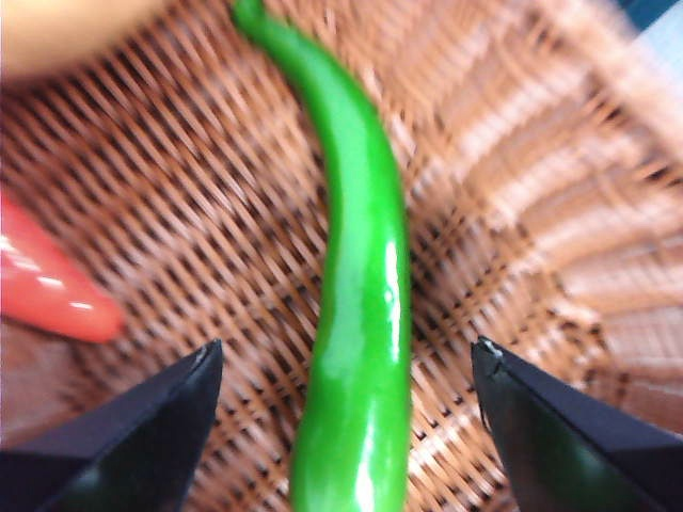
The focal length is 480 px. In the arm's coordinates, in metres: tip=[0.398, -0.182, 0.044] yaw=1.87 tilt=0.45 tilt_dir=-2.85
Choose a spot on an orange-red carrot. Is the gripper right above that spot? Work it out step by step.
Orange-red carrot: pixel (48, 289)
Where the gripper would land: (349, 354)
Error right in the image: about -0.082 m
Error up in the image: about 0.019 m
Image right, in the arm's axes = (cos(yaw), sin(yaw)) = (cos(1.87), sin(1.87)) = (-0.295, 0.956)
Image up, in the arm's axes = (-sin(yaw), cos(yaw)) = (-0.956, -0.295)
Move = error right * image right + error up * image up = -0.082 * (-0.295, 0.956) + 0.019 * (-0.956, -0.295) = (0.006, -0.084) m
New position = tip + move = (0.398, -0.182) + (0.006, -0.084) = (0.404, -0.266) m
Length of the move = sqrt(0.006^2 + (-0.084)^2) = 0.084 m
Lined up (within 0.02 m)? 0.084 >= 0.02, so no
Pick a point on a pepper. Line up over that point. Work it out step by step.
Pepper: pixel (358, 289)
Where the gripper would land: (349, 354)
Error right in the image: about 0.002 m
Error up in the image: about 0.017 m
Image right, in the arm's axes = (cos(yaw), sin(yaw)) = (cos(1.87), sin(1.87)) = (-0.295, 0.956)
Image up, in the arm's axes = (-sin(yaw), cos(yaw)) = (-0.956, -0.295)
Move = error right * image right + error up * image up = 0.002 * (-0.295, 0.956) + 0.017 * (-0.956, -0.295) = (-0.017, -0.003) m
New position = tip + move = (0.398, -0.182) + (-0.017, -0.003) = (0.381, -0.185) m
Length of the move = sqrt((-0.017)^2 + (-0.003)^2) = 0.017 m
Lined up before moving (within 0.02 m)? 0.017 < 0.02, so yes
